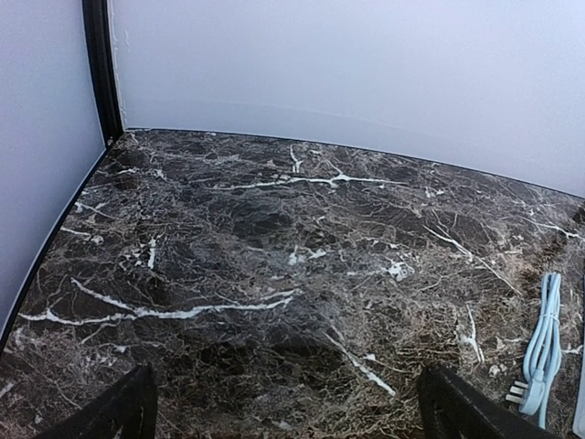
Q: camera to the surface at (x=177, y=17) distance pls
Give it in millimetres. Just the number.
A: 377
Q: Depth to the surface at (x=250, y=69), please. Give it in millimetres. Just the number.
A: 439
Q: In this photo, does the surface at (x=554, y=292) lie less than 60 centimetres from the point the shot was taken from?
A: Yes
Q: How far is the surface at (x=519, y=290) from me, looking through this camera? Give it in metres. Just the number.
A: 0.328
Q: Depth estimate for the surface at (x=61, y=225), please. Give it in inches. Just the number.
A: 12.5
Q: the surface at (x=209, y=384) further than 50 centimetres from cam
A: No
